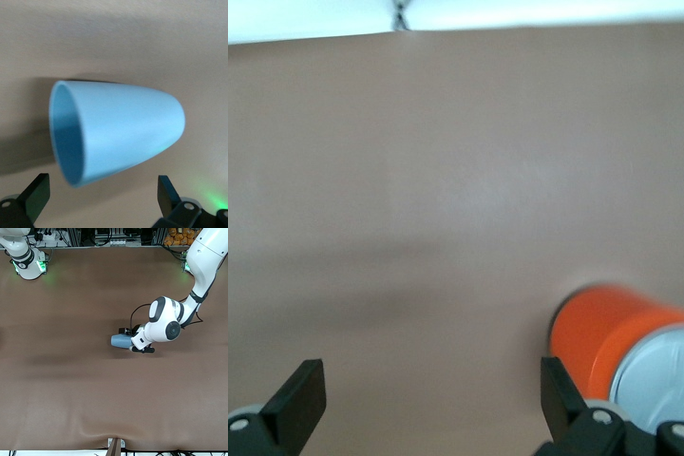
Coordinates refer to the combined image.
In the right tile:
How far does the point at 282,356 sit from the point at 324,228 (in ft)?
0.72

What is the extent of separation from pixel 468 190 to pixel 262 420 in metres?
0.49

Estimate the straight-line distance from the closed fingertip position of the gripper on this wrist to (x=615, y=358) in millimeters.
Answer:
316

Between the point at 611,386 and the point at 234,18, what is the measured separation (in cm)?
72.8

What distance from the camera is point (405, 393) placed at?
59.2cm

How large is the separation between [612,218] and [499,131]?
0.23m

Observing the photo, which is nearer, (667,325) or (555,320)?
(667,325)

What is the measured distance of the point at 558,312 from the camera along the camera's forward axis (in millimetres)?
585

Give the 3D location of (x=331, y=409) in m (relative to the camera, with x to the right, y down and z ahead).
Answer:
(-0.202, 0.293, 0.590)

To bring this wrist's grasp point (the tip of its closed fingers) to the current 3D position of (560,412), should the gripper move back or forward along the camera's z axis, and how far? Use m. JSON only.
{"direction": "back", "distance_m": 0.045}

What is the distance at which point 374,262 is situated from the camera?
58.1 cm

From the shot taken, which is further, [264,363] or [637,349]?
[264,363]

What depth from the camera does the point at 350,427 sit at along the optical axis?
59.3 centimetres

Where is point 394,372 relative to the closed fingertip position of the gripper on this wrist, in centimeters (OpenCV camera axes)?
(-8.9, 17.1, 42.6)

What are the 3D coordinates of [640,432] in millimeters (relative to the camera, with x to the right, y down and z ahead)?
(53, 59, 105)

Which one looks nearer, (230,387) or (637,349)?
(637,349)

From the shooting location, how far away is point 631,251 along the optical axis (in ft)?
1.92

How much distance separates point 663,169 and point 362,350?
0.56m

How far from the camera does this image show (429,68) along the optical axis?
0.57 m

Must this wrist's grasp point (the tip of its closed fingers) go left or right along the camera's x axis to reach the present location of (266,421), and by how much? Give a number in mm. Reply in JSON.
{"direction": "left", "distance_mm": 49}

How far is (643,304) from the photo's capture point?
452mm

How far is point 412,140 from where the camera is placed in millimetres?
573

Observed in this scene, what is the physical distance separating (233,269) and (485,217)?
1.340 ft

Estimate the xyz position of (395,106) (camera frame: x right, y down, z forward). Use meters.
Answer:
(-0.094, -0.188, 0.570)

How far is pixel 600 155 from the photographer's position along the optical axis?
577 millimetres
